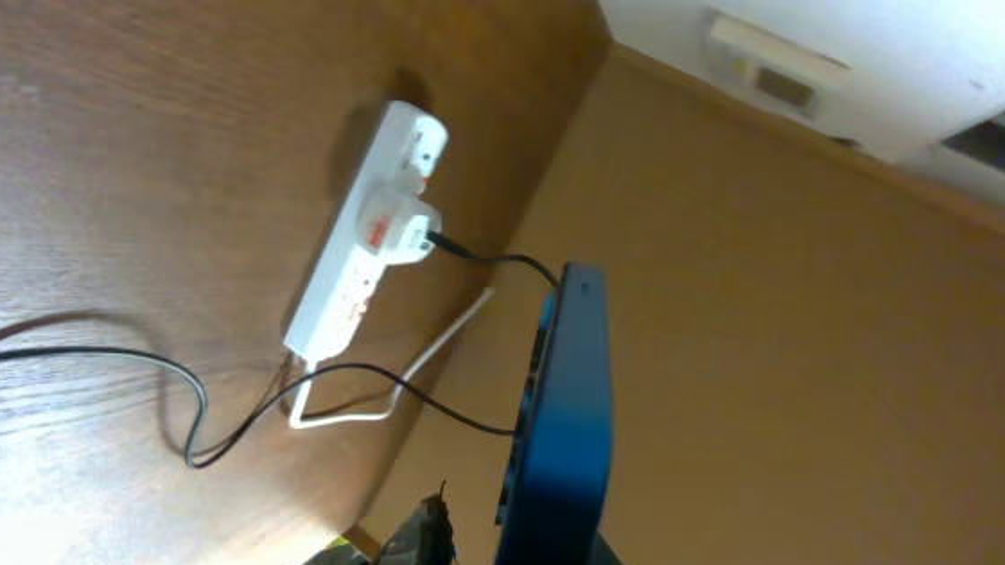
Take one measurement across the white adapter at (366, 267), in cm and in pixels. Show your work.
Real span ≈ 20.6 cm
Endpoints: (325, 357), (435, 119)
Apparent span = √((435 − 325)² + (357 − 119)²) = 262 px
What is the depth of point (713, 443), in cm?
72.8
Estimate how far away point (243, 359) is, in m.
0.42
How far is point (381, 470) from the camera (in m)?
0.87
